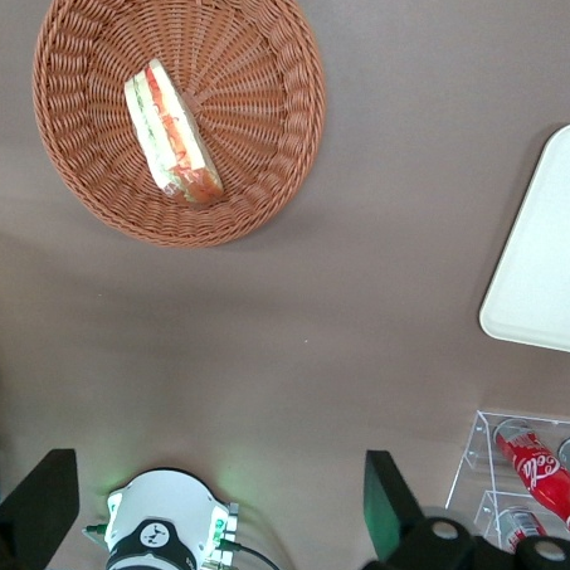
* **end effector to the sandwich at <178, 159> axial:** 31.4 cm
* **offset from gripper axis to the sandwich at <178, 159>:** 6.3 cm to the left, then 13.4 cm up
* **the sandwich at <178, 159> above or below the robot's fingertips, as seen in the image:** above
